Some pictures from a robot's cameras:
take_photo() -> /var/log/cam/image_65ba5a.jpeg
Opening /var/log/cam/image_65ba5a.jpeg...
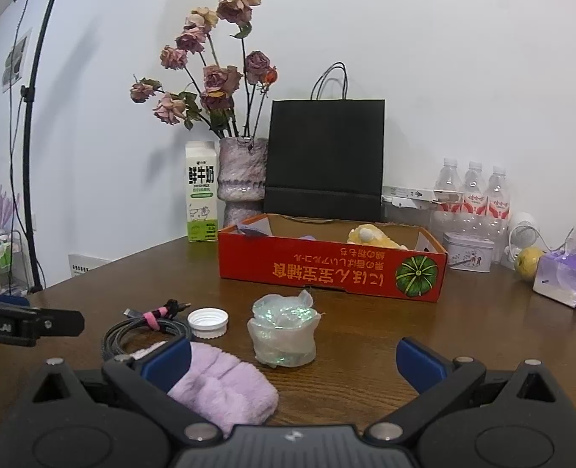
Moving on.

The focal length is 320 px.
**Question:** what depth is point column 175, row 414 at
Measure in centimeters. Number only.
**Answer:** 5.8

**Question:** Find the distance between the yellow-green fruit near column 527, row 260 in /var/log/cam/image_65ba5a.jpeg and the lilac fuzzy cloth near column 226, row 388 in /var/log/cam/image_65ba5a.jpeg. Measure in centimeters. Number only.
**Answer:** 59.6

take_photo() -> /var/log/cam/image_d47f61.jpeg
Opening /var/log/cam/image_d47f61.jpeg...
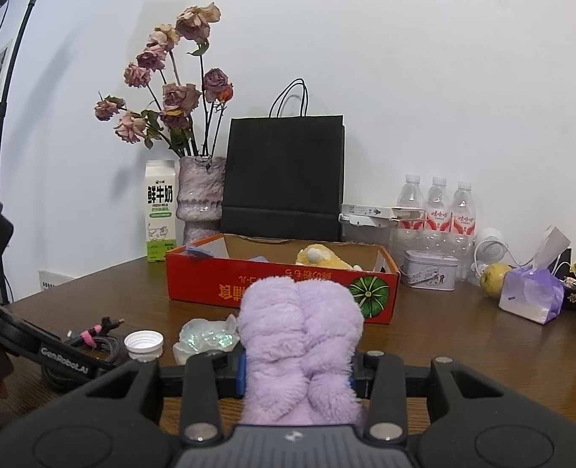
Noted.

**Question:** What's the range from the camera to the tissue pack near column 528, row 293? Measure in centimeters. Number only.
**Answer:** 40.7

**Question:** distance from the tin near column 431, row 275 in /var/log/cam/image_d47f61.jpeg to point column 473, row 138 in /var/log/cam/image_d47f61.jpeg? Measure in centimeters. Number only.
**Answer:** 36.2

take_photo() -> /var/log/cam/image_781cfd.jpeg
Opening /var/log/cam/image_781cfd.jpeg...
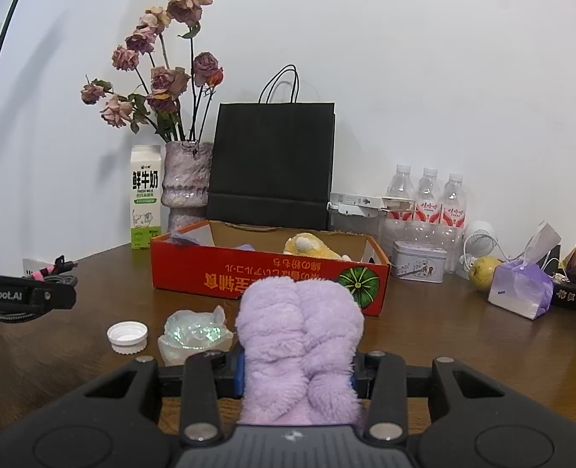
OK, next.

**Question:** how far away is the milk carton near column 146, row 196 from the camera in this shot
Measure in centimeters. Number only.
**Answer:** 65.7

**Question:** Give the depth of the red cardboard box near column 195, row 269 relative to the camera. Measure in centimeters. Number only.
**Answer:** 41.7

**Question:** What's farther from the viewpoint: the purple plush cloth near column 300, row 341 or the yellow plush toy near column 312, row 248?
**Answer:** yellow plush toy

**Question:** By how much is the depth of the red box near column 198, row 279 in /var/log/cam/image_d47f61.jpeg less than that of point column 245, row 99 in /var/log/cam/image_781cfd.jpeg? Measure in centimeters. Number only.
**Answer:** 30.3

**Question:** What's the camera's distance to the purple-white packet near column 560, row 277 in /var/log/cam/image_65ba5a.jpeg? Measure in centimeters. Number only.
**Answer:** 39.2

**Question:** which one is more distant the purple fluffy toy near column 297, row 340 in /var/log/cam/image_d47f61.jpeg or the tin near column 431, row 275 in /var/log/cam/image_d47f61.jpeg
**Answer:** tin

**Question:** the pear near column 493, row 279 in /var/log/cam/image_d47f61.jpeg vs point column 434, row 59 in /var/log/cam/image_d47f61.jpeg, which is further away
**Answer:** point column 434, row 59 in /var/log/cam/image_d47f61.jpeg

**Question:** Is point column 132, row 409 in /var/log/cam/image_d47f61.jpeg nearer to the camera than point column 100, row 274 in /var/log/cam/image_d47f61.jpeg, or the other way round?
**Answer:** point column 132, row 409 in /var/log/cam/image_d47f61.jpeg

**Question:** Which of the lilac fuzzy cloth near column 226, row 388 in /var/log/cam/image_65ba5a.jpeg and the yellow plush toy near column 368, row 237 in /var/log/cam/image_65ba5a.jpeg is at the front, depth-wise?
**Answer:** lilac fuzzy cloth

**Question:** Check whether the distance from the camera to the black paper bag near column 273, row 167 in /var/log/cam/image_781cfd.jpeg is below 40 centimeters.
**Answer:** Nope

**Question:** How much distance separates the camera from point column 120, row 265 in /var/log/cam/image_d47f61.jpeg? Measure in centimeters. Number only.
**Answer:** 63.8

